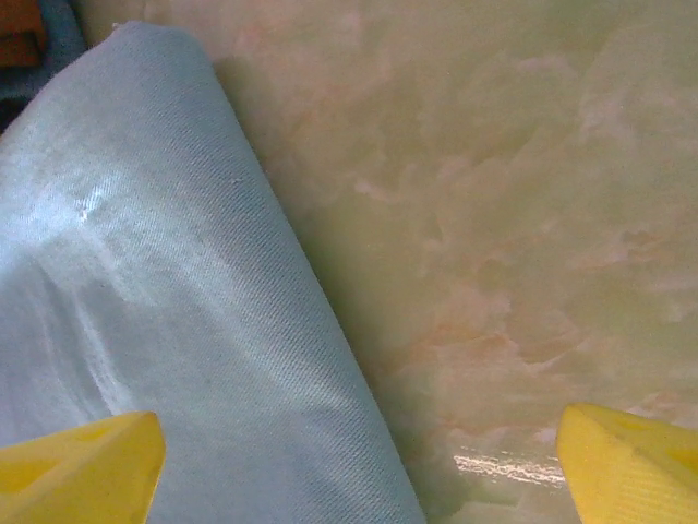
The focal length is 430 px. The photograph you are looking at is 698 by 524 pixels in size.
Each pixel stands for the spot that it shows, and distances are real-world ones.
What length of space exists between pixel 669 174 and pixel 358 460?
13.2cm

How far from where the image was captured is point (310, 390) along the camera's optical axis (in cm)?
14.9

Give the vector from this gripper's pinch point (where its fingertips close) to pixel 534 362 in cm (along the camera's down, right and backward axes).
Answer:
(-0.3, 5.9, -4.8)

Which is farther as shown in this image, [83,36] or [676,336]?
[83,36]

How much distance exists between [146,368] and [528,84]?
18.4 centimetres

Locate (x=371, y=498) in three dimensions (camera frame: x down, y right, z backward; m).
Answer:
(0.083, 0.007, -0.149)

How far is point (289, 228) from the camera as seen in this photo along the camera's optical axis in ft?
0.553

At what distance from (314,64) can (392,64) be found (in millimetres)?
34

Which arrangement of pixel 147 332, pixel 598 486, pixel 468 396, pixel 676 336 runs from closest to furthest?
pixel 598 486 < pixel 676 336 < pixel 468 396 < pixel 147 332

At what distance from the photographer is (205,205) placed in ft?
0.513

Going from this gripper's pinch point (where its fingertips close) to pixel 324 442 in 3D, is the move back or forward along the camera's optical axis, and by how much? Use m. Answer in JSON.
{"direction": "forward", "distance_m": 0.062}

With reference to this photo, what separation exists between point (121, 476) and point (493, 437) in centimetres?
11.9

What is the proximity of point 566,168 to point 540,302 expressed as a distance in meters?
0.043

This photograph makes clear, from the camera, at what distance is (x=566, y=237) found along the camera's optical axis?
132mm

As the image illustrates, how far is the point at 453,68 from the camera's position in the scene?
143 mm

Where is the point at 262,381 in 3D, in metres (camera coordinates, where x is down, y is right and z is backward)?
(0.044, -0.034, -0.159)

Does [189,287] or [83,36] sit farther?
[83,36]

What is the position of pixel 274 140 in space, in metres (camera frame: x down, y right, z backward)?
(-0.053, -0.034, -0.184)

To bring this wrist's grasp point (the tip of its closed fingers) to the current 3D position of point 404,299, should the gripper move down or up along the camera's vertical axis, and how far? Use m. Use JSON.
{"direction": "up", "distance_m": 0.022}

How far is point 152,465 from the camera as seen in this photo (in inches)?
3.55

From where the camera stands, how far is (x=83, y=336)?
200mm

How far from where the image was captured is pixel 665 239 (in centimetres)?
12.0

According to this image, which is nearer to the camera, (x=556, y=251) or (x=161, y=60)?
(x=556, y=251)

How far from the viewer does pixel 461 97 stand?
0.143m

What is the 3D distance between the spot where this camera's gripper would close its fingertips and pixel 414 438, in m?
0.083

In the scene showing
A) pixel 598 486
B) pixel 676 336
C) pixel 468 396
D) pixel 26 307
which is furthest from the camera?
pixel 26 307

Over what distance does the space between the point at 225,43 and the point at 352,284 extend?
0.408 ft
